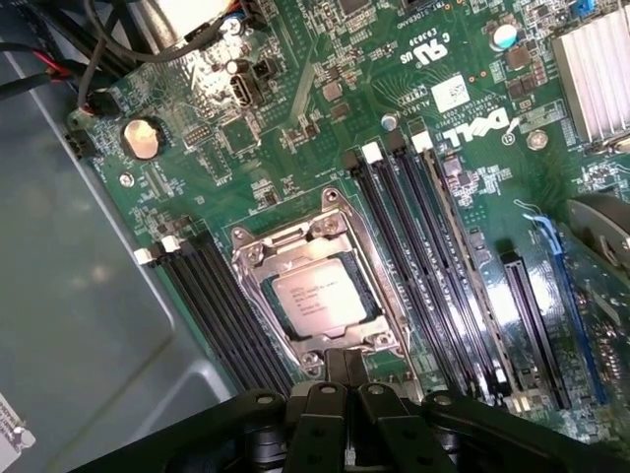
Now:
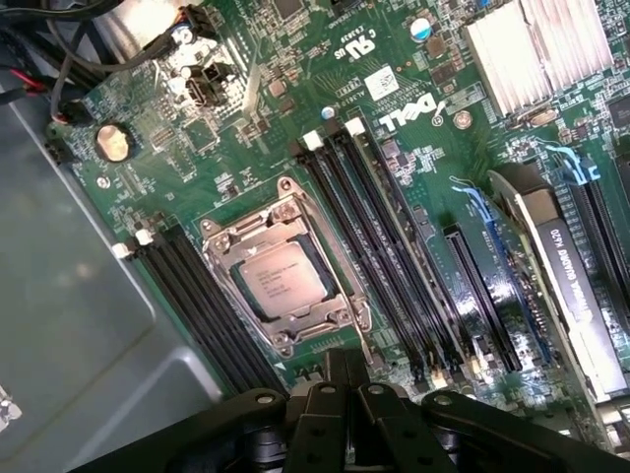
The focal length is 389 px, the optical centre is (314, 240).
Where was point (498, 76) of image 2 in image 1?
[589, 95]
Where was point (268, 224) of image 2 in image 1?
[308, 237]
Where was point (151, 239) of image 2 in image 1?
[177, 247]
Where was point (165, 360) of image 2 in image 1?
[184, 373]
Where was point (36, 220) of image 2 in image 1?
[54, 220]
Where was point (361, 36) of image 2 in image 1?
[433, 40]
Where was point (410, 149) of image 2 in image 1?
[474, 167]
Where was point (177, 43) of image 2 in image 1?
[221, 33]
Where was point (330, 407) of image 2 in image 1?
on the gripper
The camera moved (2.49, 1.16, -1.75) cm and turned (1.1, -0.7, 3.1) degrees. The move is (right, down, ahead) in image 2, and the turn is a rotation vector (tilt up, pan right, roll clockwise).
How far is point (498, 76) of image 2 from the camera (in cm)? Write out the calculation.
Same point in image 1: (589, 95)
Lens distortion: small
With the camera's turn undone = (589, 95) rotated by (-1.1, 0.7, -3.1) degrees = (586, 87)
Disparity in x = 586 − 498 = 88 px
Pixels from centre = 586 − 314 = 272 px
Depth = (focal length × move right − pixels from centre × move ahead) / disparity = (389 × 2.49 − 272 × (-1.75)) / 88 = (968.61 − (-476)) / 88 = 1444.61 / 88 = 16.4 cm
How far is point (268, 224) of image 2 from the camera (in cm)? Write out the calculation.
Same point in image 1: (308, 237)
Lens distortion: small
With the camera's turn undone = (308, 237) rotated by (-1.1, 0.7, -3.1) degrees = (313, 245)
Disparity in x = 313 − 268 = 45 px
Pixels from centre = 313 − 314 = -1 px
Depth = (focal length × move right − pixels from centre × move ahead) / disparity = (389 × 2.49 − (-1) × (-1.75)) / 45 = (968.61 − 1.75) / 45 = 966.86 / 45 = 21.5 cm
